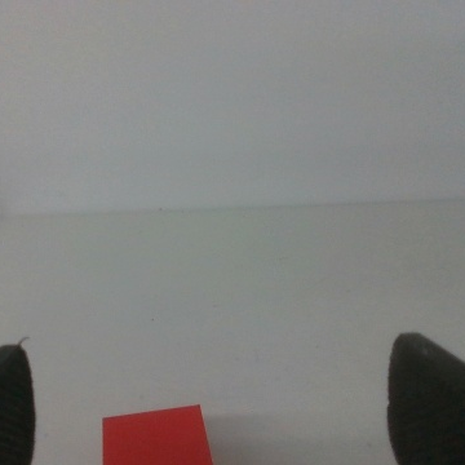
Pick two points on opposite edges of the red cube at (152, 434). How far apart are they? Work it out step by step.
True span: about 5.0 cm
Opposite edges: (102, 434), (207, 434)
Span in pixels = 207 - 102 = 105 px
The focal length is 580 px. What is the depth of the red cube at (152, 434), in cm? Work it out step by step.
Distance from the camera = focal length * true span / span in pixels = 580 * 5.0 / 105 = 27.6 cm
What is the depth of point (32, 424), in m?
0.117
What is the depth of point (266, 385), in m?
0.383
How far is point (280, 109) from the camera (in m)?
0.605
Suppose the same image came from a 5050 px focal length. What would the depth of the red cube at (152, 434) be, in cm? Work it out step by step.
Distance from the camera = focal length * true span / span in pixels = 5050 * 5.0 / 105 = 240.5 cm
